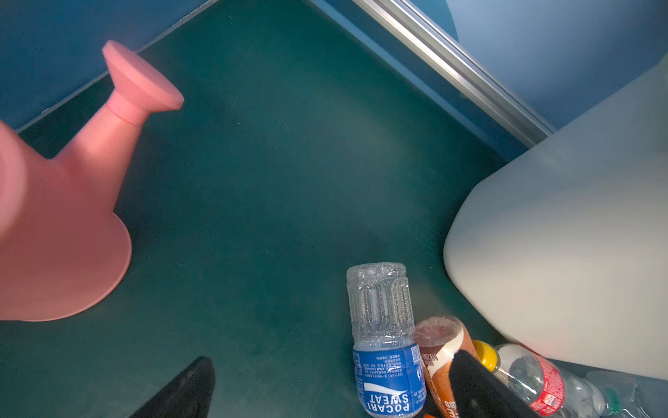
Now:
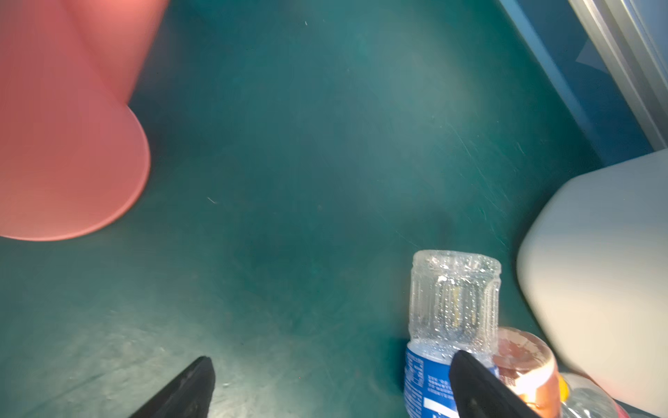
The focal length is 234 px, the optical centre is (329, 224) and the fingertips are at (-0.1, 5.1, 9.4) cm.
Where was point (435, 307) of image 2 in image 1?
[360, 309]
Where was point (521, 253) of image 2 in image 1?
[445, 251]
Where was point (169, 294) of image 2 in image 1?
[154, 341]
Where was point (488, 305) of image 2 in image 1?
[398, 299]
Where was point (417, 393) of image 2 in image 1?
[359, 381]
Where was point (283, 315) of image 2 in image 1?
[247, 341]
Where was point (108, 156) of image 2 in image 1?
[102, 251]
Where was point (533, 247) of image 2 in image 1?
[452, 244]
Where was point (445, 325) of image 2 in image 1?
[368, 321]
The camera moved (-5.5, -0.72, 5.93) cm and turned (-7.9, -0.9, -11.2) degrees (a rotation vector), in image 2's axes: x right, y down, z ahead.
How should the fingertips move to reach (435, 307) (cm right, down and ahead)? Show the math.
Match in image 1: (360, 309)
Lens distortion: small
Without the rotation = (360, 309) rotated by (7.9, 0.9, 11.2) degrees = (349, 279)
Shift in x = 349 - 435 = -86 px
Pixels from centre = 349 - 329 = 20 px
Depth = (focal length * move right - pixels from centre * move ahead) / shift = (234 * (-5.5) - 20 * 5.93) / (-86) = (-1287 - 118.6) / (-86) = -1405.6 / (-86) = 16.3 cm
Right of the camera: about 7.4 cm
Down from the camera: about 5.4 cm
Offset = (right, down, depth) - fingertips = (7.4, 5.4, 16.3) - (-0.1, 5.1, 9.4) = (7.5, 0.3, 6.9) cm
Between the fingers? no
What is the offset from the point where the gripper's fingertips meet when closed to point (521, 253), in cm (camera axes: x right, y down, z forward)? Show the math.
Match in image 1: (445, 251)
Lens distortion: small
Without the rotation = (445, 251) rotated by (7.9, 0.9, 11.2) degrees = (444, 241)
Shift in x = 444 - 521 = -77 px
Pixels from centre = 444 - 329 = 115 px
Depth = (focal length * move right - pixels from centre * move ahead) / shift = (234 * (-5.5) - 115 * 5.93) / (-77) = (-1287 - 681.95) / (-77) = -1968.95 / (-77) = 25.6 cm
Right of the camera: about 21.1 cm
Down from the camera: about 2.9 cm
Offset = (right, down, depth) - fingertips = (21.1, 2.9, 25.6) - (-0.1, 5.1, 9.4) = (21.2, -2.2, 16.2) cm
Between the fingers? no
